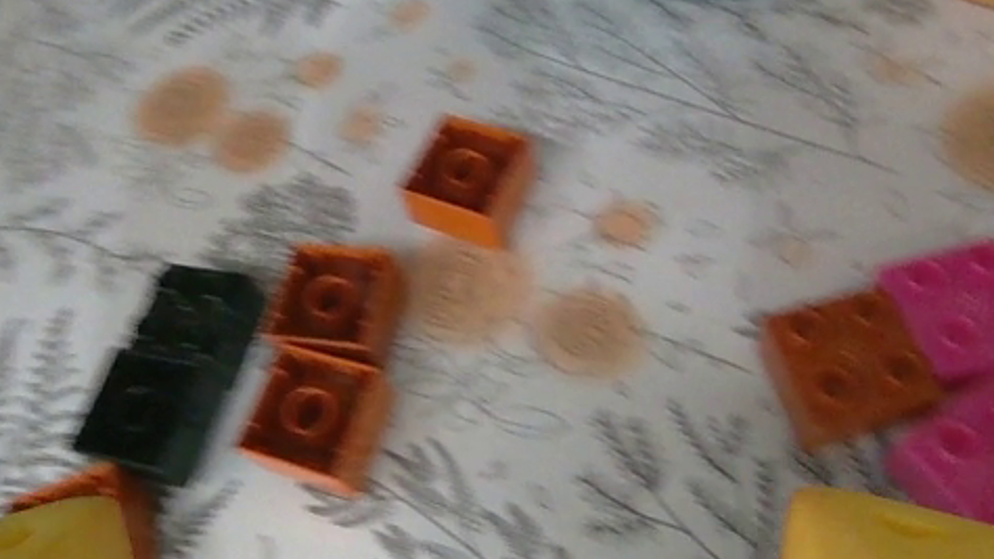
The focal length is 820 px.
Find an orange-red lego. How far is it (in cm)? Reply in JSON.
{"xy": [846, 365], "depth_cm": 19.7}
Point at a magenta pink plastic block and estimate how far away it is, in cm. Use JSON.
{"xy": [990, 459], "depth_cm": 17.9}
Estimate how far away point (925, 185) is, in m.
0.239
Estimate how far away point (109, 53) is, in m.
0.354
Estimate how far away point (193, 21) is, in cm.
35.3
